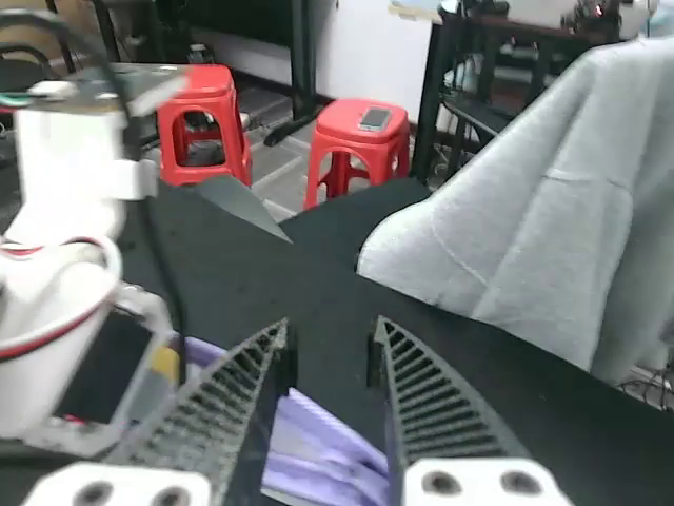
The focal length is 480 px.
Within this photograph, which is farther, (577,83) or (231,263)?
(231,263)

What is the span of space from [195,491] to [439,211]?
390 millimetres

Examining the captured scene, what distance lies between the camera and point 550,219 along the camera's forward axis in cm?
37.8

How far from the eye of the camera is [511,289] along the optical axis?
42.7cm

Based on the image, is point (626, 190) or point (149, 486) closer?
point (149, 486)

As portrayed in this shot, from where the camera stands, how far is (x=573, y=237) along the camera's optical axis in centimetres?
38.3

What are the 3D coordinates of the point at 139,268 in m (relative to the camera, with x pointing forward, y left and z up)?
(0.493, 0.198, -0.021)

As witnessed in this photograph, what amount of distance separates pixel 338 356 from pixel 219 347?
0.10m

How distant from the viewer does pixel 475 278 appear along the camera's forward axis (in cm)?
44.7

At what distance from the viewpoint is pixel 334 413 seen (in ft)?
1.22

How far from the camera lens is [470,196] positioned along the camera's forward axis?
0.41 metres

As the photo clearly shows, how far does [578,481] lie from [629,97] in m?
0.27

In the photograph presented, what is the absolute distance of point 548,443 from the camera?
36.1cm

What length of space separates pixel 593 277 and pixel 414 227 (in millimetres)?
159

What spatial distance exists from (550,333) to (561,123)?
0.636 ft

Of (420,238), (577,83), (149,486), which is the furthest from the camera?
(420,238)

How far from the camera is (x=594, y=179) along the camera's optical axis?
1.163 feet

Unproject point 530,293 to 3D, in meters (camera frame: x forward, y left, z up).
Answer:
(0.423, -0.176, -0.040)

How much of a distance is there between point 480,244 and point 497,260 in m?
0.02

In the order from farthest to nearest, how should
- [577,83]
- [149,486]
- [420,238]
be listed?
[420,238] > [577,83] > [149,486]

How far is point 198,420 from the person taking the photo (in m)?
0.09

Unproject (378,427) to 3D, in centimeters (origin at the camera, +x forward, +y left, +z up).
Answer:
(36.5, -3.6, -13.7)
